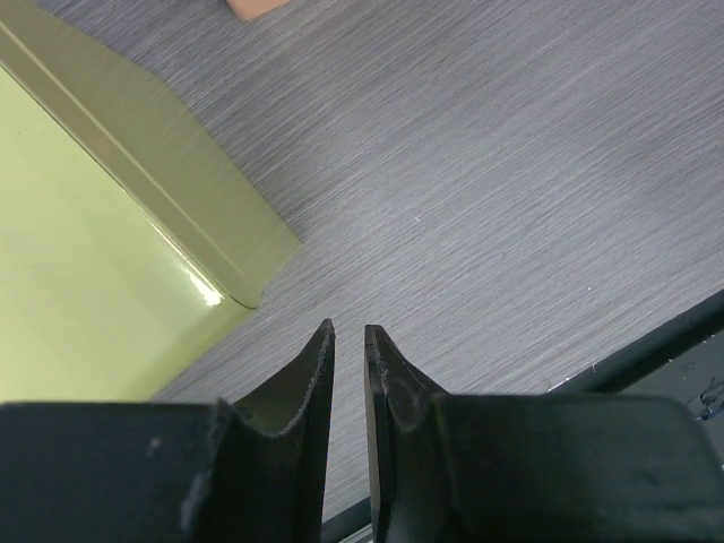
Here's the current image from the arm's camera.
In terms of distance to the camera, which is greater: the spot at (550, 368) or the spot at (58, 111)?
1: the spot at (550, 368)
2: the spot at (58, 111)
1: the spot at (550, 368)
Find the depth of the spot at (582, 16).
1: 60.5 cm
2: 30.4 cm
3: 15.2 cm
2: 30.4 cm
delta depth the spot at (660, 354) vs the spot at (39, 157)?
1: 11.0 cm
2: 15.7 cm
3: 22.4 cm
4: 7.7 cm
3: 22.4 cm
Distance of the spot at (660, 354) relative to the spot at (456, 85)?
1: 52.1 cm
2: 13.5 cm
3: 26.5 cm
3: 26.5 cm
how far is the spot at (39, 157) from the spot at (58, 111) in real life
1.5 cm
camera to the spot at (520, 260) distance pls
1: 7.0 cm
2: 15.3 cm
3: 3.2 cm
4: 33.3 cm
4: 33.3 cm
